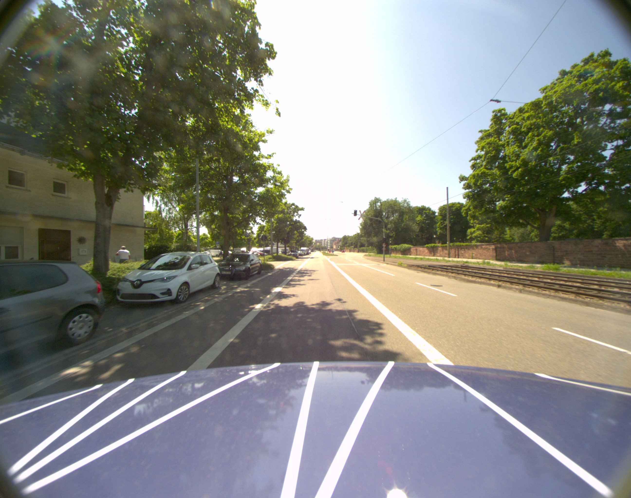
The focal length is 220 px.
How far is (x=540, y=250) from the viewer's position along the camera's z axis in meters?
20.2

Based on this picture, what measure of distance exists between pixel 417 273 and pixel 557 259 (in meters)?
12.9

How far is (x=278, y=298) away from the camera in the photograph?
307 inches

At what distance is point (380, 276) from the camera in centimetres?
1460

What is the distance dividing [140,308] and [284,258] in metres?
27.9

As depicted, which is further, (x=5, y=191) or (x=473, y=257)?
(x=473, y=257)

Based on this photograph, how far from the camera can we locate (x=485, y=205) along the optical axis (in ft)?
81.1

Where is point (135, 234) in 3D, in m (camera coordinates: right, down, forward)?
(-13.38, -1.27, 16.39)

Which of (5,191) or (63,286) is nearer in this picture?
(63,286)

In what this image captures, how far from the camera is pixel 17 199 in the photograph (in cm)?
1058

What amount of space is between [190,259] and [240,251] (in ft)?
92.6

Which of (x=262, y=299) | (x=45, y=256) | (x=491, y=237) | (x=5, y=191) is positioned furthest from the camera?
(x=491, y=237)

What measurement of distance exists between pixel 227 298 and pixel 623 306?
1337cm

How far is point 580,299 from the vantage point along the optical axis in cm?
754

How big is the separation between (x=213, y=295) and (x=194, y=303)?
1.36 metres

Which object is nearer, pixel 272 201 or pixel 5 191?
pixel 5 191

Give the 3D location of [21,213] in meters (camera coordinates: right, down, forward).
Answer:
(-14.25, -1.83, 10.71)

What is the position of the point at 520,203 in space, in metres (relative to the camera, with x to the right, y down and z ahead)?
(16.40, -3.89, 17.88)

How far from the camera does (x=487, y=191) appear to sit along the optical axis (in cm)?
2261

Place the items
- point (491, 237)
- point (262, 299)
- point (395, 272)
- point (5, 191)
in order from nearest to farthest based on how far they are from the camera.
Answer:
point (262, 299), point (5, 191), point (395, 272), point (491, 237)

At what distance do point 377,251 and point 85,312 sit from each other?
75.9m

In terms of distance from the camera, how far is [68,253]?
40.9ft

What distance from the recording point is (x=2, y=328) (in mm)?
2879
